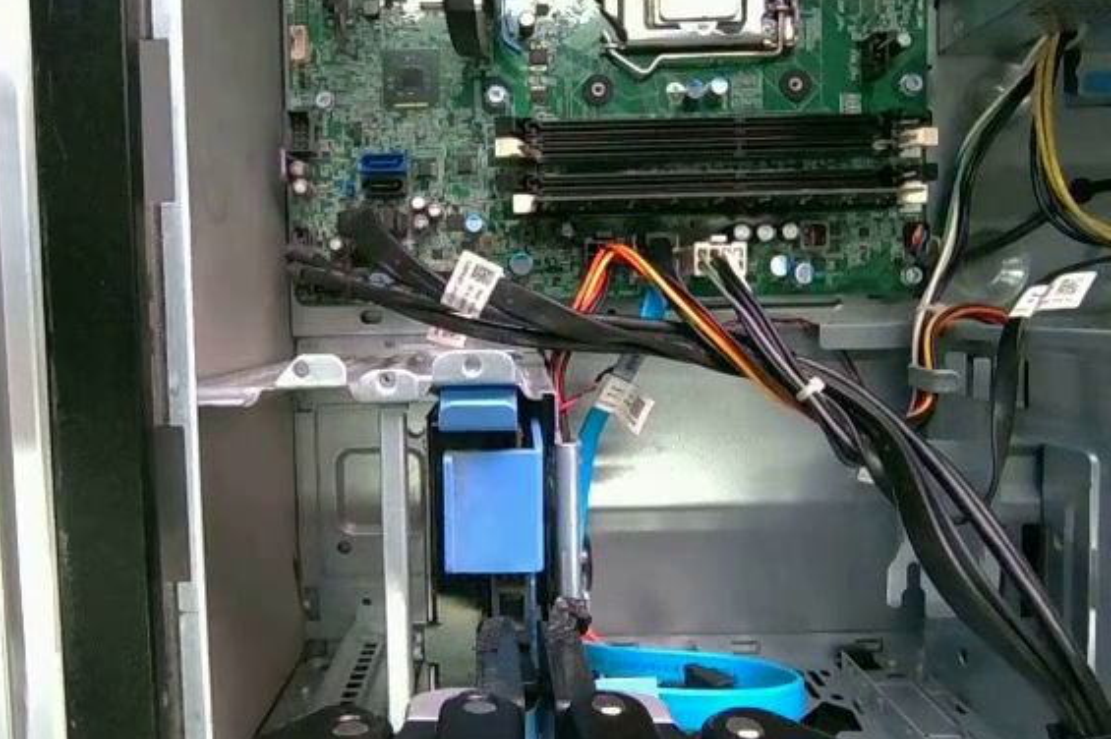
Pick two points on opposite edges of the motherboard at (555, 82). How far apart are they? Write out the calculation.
Physical span: about 24.2 cm
Opposite edges: (288, 82), (927, 82)
Span in the image = 927 - 288 = 639 px
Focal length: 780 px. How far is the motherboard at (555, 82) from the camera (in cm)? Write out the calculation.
Distance = focal length * physical span / span in the image = 780 * 24.2 / 639 = 29.5 cm
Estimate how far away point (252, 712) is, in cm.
23.9
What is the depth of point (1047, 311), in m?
0.229
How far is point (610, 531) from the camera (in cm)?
32.1
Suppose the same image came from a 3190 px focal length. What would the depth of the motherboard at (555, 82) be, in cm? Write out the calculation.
Distance = focal length * physical span / span in the image = 3190 * 24.2 / 639 = 120.8 cm
